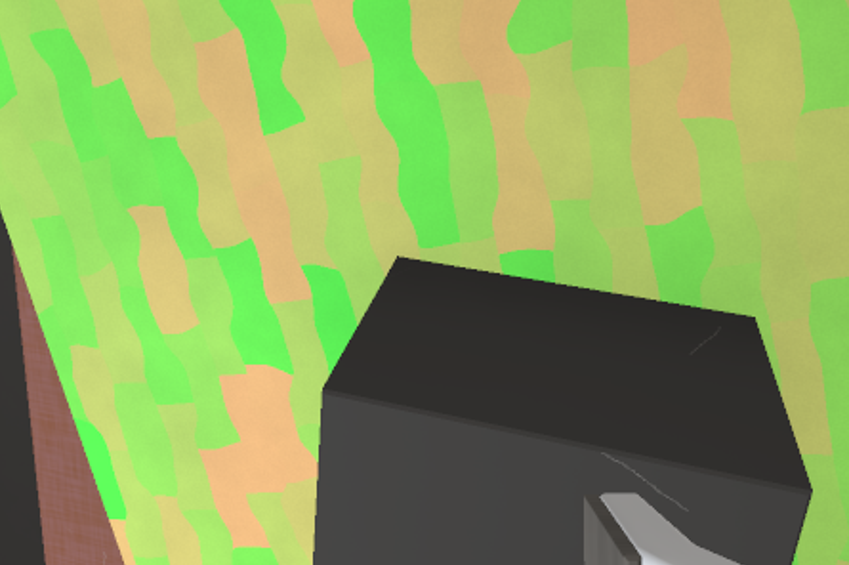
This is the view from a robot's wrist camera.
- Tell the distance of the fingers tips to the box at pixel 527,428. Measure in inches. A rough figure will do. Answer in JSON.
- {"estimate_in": 4}
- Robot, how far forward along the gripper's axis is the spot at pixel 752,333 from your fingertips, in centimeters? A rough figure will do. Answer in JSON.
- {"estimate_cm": 12}
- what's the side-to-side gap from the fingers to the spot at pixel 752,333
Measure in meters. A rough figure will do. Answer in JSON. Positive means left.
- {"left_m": -0.13}
